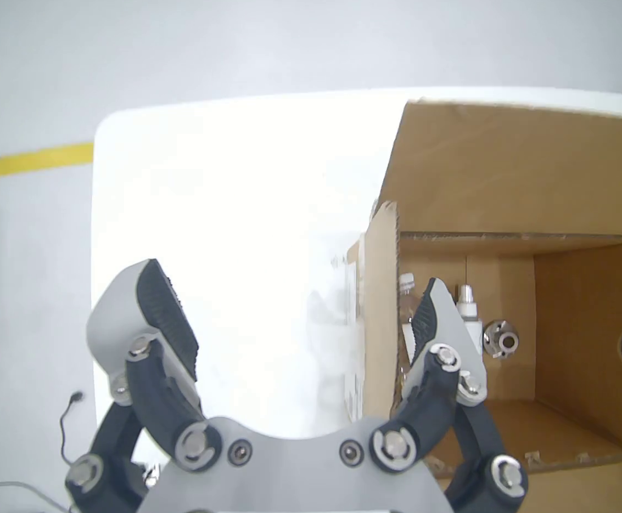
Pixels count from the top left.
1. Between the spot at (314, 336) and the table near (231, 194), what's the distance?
24.0 centimeters
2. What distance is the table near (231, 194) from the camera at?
38.9 centimeters
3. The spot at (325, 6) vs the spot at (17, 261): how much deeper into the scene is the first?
8.2 centimeters
